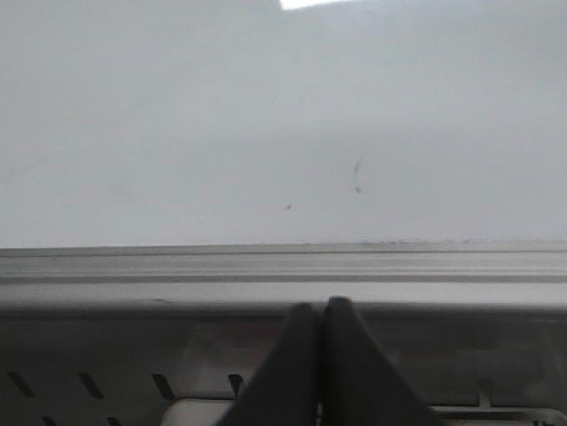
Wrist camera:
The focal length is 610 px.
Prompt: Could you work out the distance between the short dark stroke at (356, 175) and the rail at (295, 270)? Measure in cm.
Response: 4 centimeters

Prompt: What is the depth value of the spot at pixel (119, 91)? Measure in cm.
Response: 22 centimeters

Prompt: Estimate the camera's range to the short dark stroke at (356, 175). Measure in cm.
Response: 20 centimeters

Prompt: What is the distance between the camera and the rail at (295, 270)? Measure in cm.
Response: 20 centimeters

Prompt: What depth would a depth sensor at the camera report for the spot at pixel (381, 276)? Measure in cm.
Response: 19 centimeters

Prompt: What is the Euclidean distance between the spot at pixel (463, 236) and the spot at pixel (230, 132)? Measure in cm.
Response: 9 centimeters

